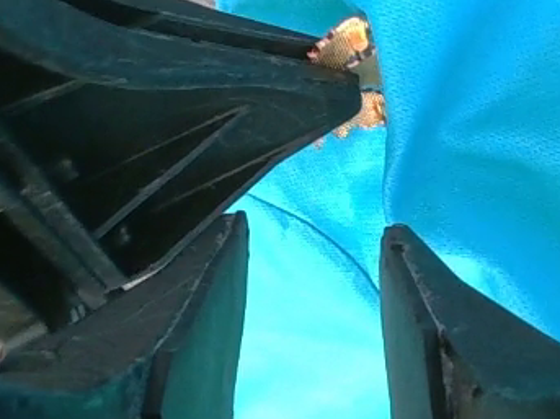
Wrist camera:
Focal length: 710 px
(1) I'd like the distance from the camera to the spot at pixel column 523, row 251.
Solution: roughly 7.5in
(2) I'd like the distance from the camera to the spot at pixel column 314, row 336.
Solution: roughly 10.3in
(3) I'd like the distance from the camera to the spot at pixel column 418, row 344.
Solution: roughly 3.6in
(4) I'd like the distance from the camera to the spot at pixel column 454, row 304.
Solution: roughly 3.8in
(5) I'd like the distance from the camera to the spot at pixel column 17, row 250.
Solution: roughly 6.1in
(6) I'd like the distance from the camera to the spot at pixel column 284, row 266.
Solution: roughly 10.3in
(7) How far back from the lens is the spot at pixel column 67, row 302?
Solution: roughly 6.5in
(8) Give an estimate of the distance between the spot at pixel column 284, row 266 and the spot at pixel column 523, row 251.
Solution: roughly 3.8in
